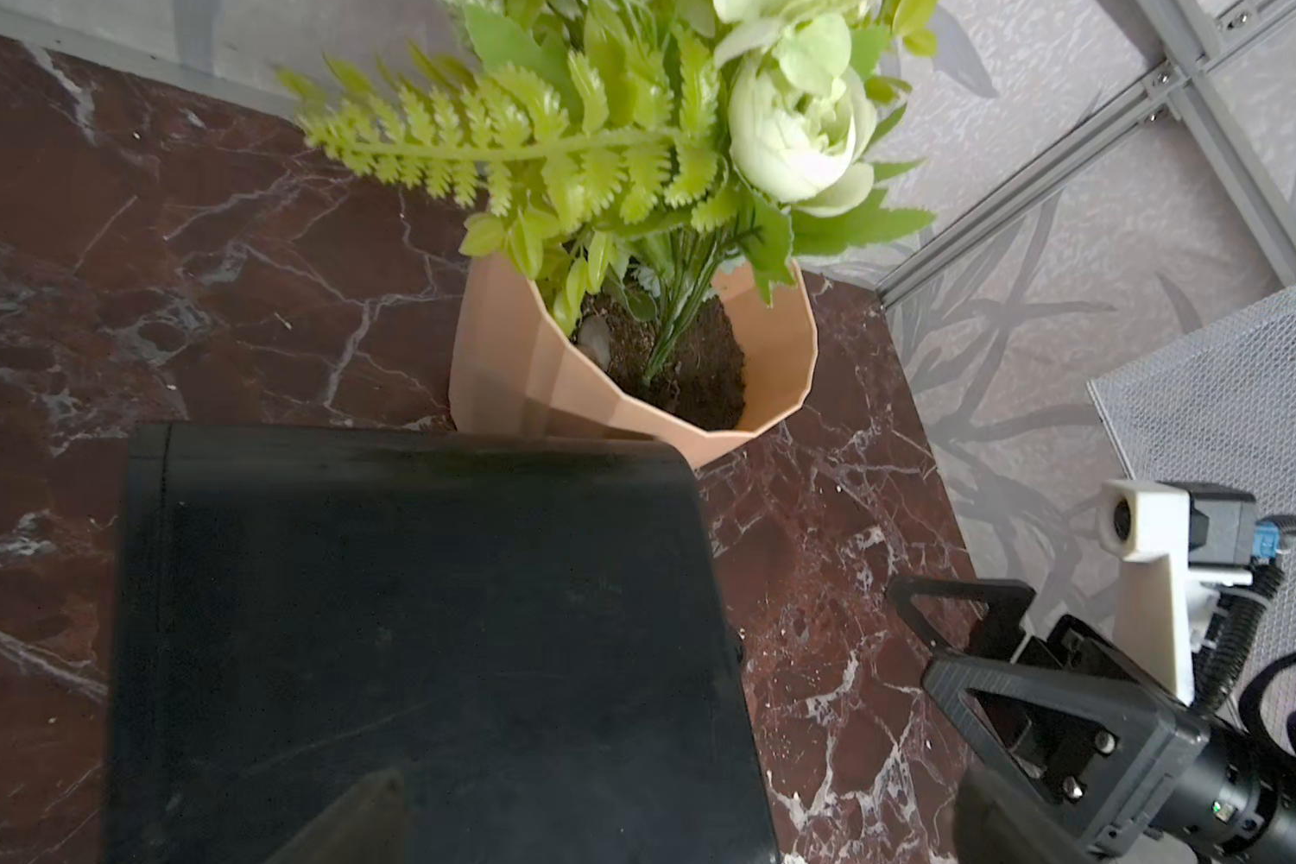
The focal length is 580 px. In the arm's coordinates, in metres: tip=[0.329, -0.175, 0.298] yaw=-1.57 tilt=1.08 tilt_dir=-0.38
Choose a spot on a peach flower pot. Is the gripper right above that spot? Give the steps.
Peach flower pot: pixel (527, 388)
Going straight down, the gripper lands at: (481, 803)
Offset right in the image ≈ 0.012 m
Offset up in the image ≈ 0.169 m
Image right, in the arm's axes = (cos(yaw), sin(yaw)) = (cos(-1.57), sin(-1.57)) = (0.001, -1.000)
Image up, in the arm's axes = (-sin(yaw), cos(yaw)) = (1.000, 0.001)
Move = offset right × image right + offset up × image up = 0.012 × (0.001, -1.000) + 0.169 × (1.000, 0.001) = (0.169, -0.012) m
Goal = tip + move = (0.329, -0.175) + (0.169, -0.012) = (0.498, -0.187) m
Distance to move = √(0.169² + (-0.012)²) = 0.169 m
Lined up (within 0.02 m)? 0.169 ≥ 0.02, so no
